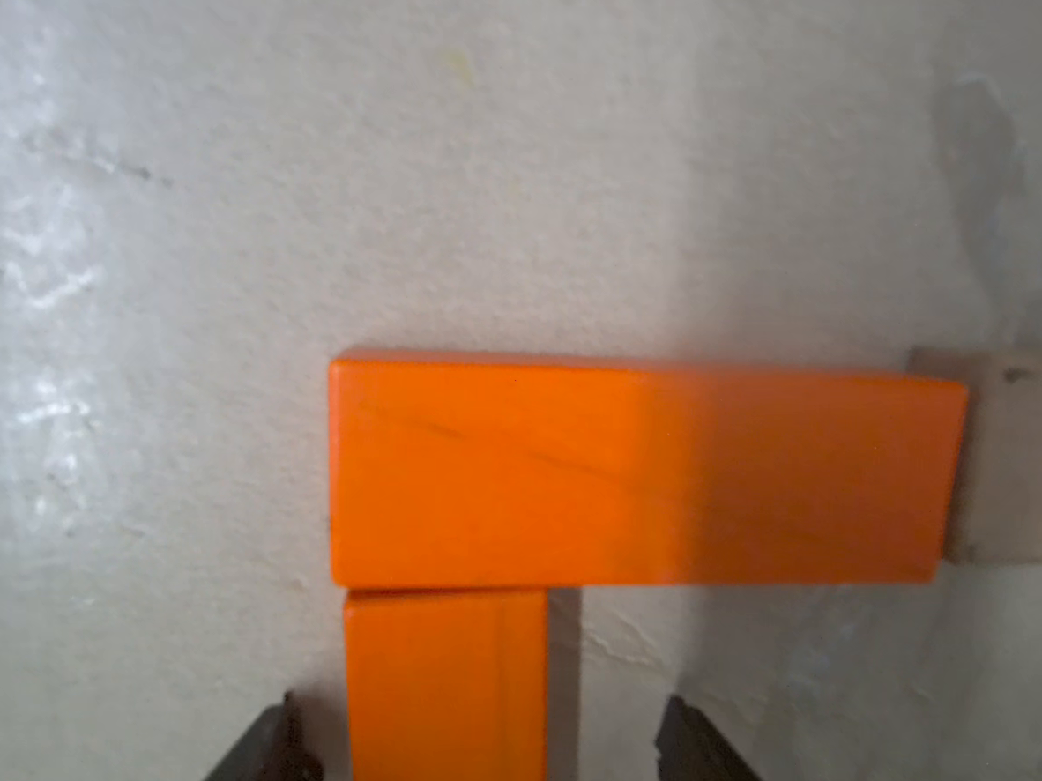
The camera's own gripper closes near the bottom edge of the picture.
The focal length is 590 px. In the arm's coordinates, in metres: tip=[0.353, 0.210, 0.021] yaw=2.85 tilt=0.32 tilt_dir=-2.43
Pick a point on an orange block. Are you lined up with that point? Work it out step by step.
Orange block: pixel (518, 472)
Where the gripper would land: (486, 757)
Gap right in the image ≈ 0.003 m
Gap up in the image ≈ 0.046 m
Image right, in the arm's axes = (cos(yaw), sin(yaw)) = (cos(2.85), sin(2.85)) = (-0.958, 0.287)
Image up, in the arm's axes = (-sin(yaw), cos(yaw)) = (-0.287, -0.958)
Move = gap right × image right + gap up × image up = 0.003 × (-0.958, 0.287) + 0.046 × (-0.287, -0.958) = (-0.016, -0.043) m
Target = tip + move = (0.353, 0.210) + (-0.016, -0.043) = (0.337, 0.167) m
Distance to move = √((-0.016)² + (-0.043)²) = 0.046 m
Lined up (within 0.02 m)? 0.046 ≥ 0.02, so no
